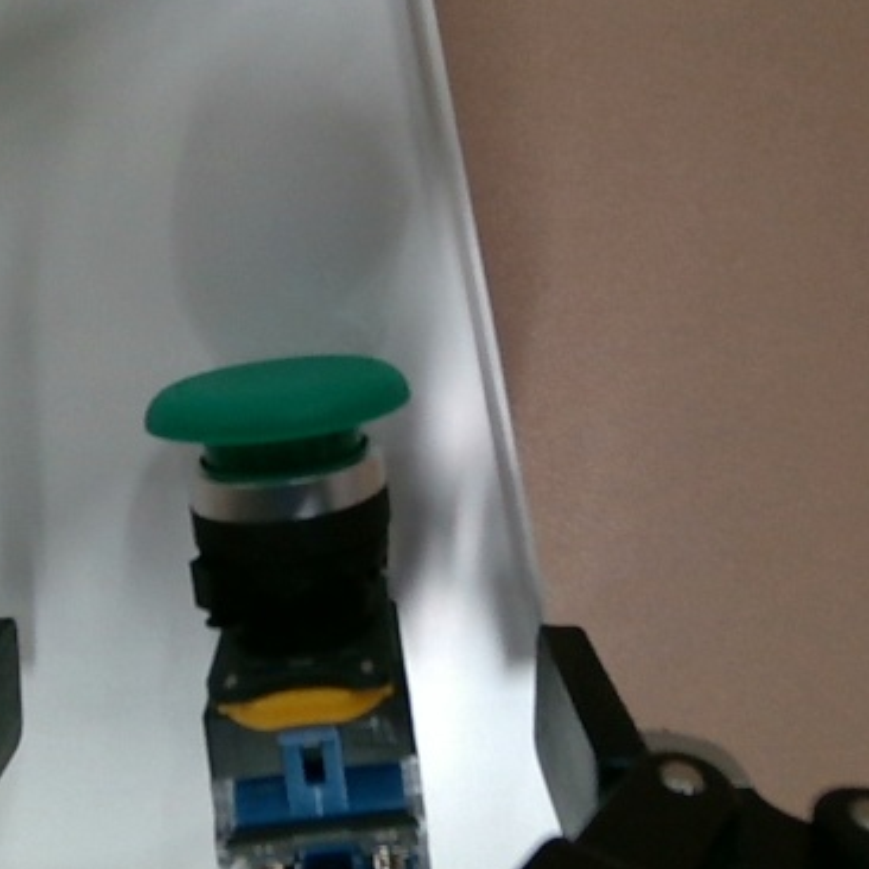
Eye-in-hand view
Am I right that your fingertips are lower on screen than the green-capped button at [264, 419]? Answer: Yes.
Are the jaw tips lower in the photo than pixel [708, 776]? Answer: No.
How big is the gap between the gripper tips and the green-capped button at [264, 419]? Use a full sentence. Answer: From the fingertips, the distance to the green-capped button at [264, 419] comes to 5.5 cm.
